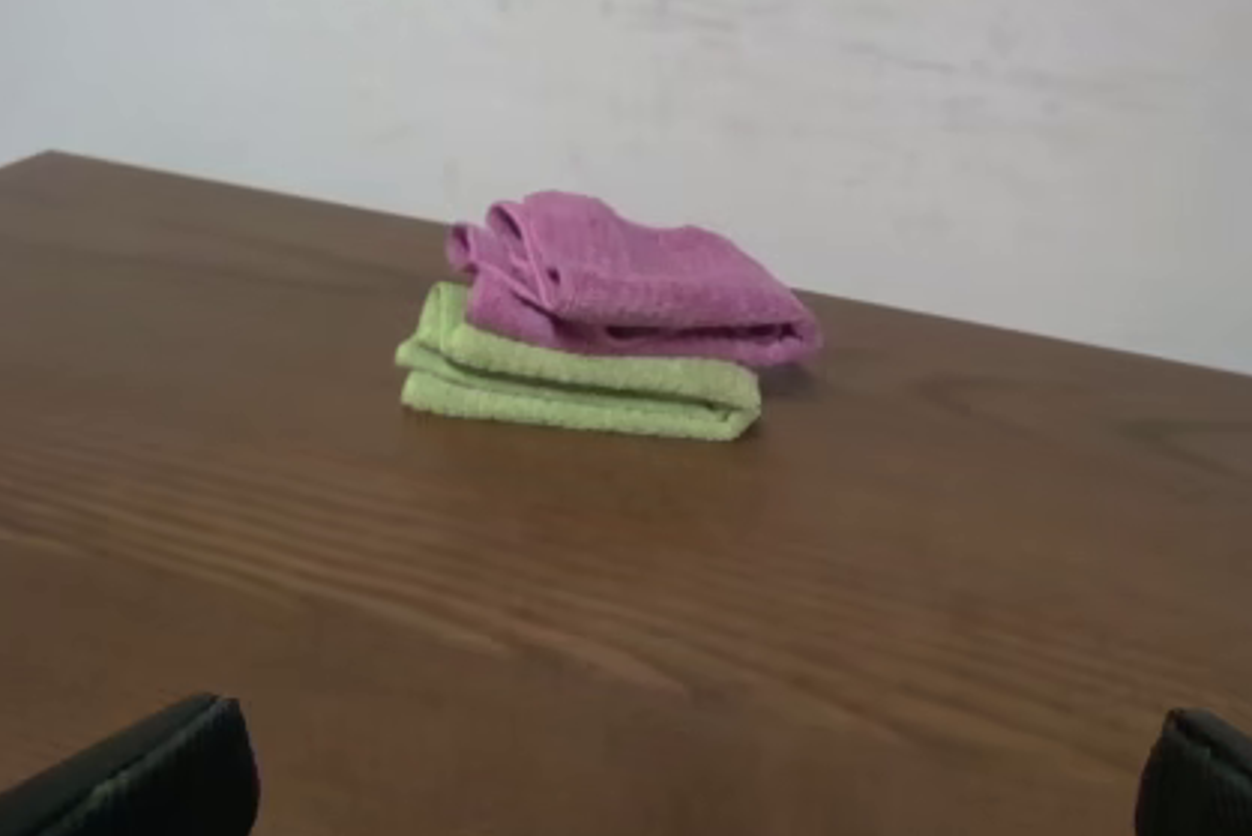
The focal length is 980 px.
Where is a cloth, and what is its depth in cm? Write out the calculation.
Location: (498, 379)
Opposite edges: (409, 340), (749, 425)
Size in pixels = sqrt((749 - 409)^2 + (425 - 340)^2) = 350 px
Actual size: about 16.0 cm
Distance = focal length * actual size / size in pixels = 980 * 16.0 / 350 = 44.8 cm
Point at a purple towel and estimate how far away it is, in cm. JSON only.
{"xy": [600, 286], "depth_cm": 42.1}
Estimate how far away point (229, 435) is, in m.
0.41
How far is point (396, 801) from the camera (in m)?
0.28
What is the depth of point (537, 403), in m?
0.44
